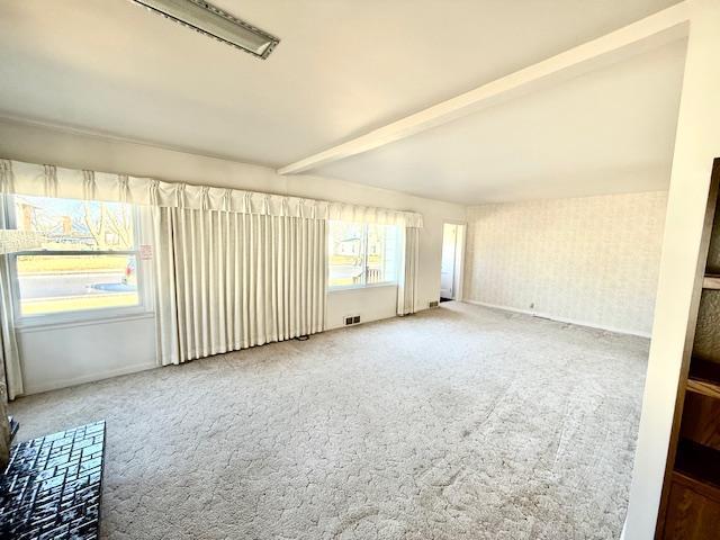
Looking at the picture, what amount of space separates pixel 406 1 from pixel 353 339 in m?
3.63

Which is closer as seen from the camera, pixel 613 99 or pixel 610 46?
pixel 610 46

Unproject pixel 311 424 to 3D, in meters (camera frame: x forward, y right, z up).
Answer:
(2.19, -0.38, -1.19)

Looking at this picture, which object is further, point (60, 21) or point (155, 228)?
point (155, 228)

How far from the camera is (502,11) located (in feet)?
3.76

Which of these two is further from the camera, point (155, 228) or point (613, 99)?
point (155, 228)

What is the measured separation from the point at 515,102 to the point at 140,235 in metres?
3.58

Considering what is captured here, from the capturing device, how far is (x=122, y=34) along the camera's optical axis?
1326mm

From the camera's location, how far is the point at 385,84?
172cm

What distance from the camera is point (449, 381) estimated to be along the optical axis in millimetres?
2902

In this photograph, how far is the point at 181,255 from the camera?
3121mm

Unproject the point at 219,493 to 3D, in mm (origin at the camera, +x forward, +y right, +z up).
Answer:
(1593, -785, -1251)

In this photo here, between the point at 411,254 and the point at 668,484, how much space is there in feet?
14.7

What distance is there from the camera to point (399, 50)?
1.40 metres

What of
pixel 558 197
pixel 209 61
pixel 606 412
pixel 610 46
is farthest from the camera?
pixel 558 197

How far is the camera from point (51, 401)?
95.8 inches

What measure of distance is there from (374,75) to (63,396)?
3606 millimetres

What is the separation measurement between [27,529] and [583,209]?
22.5ft

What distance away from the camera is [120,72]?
163 cm

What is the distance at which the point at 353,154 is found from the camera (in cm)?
286

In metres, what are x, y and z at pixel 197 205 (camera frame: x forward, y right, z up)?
(3.14, -1.80, 0.71)

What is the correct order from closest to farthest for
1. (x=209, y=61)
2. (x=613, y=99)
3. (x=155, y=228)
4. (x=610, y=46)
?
(x=610, y=46) → (x=209, y=61) → (x=613, y=99) → (x=155, y=228)

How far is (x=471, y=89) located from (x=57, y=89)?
104 inches
